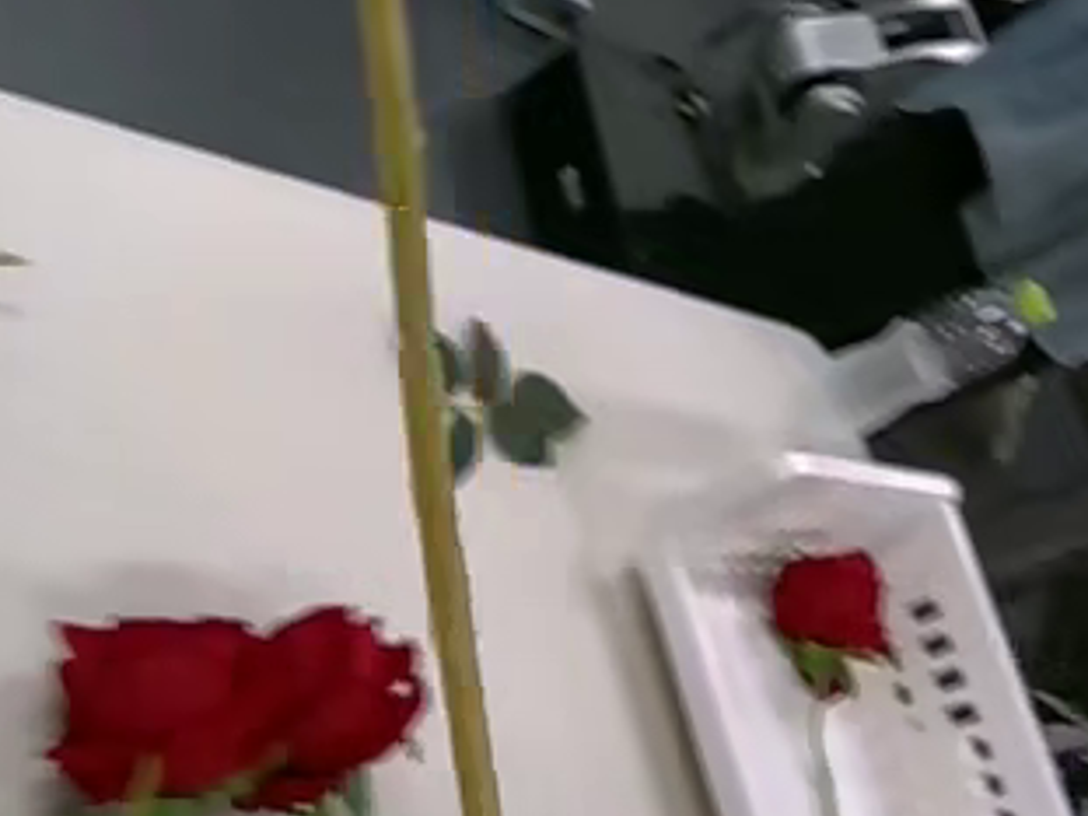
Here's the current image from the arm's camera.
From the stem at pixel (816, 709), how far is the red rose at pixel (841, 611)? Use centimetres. 7.8 cm
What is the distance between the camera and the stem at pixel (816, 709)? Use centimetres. 91.7 cm
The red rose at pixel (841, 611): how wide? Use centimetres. 7.0 cm
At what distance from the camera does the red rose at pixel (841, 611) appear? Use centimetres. 88.3 cm
